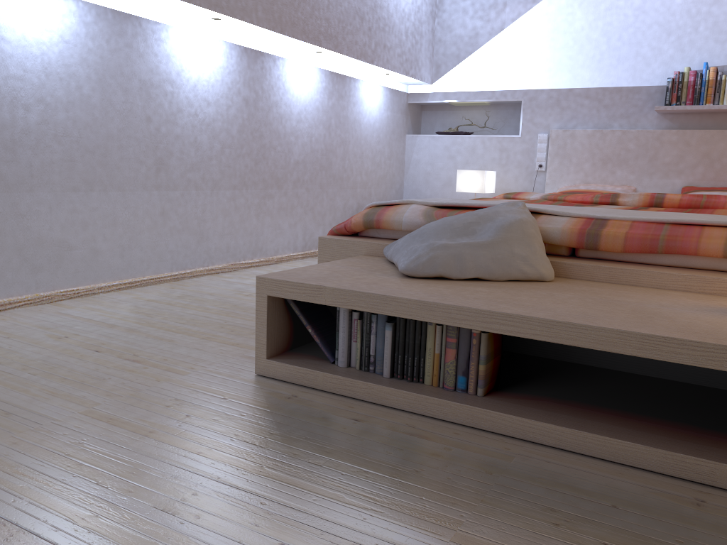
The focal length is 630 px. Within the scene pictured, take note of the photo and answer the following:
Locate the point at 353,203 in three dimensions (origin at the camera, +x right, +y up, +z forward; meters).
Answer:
(-0.07, 0.54, 4.92)

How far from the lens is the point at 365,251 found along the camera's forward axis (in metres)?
2.41

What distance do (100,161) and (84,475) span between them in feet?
6.56

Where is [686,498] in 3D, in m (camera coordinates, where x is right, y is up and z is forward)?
(0.65, -0.45, 1.27)

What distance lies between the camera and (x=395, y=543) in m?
1.07

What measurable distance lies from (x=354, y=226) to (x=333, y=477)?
1362 millimetres

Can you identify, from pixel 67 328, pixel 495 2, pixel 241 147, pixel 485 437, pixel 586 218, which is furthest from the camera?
pixel 495 2

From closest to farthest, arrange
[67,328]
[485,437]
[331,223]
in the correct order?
[485,437]
[67,328]
[331,223]

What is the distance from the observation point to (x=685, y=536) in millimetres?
1128

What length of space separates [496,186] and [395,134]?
969 mm

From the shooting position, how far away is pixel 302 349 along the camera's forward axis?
200 cm

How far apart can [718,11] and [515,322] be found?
13.0 ft

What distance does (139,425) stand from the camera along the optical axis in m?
1.51

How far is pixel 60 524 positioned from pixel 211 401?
61cm

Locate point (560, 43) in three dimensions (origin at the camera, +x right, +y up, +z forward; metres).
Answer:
(1.51, 1.76, 4.83)

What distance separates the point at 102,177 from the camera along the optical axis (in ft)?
9.62

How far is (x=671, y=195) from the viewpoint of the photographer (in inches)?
141

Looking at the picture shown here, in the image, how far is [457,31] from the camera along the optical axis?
5.23 metres

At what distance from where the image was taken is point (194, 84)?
11.0ft

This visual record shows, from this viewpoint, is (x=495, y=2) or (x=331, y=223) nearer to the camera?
(x=331, y=223)

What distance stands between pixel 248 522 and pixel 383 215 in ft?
5.01

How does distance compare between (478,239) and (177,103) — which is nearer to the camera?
(478,239)

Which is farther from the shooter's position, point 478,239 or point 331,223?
point 331,223
